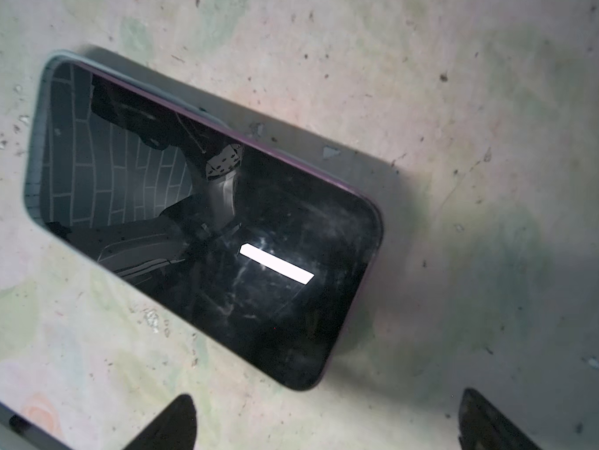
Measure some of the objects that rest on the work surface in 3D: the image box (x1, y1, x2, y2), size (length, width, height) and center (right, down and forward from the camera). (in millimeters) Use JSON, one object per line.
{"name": "black smartphone", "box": [26, 53, 383, 390], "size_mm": [156, 73, 19], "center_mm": [-50, -6, 124]}

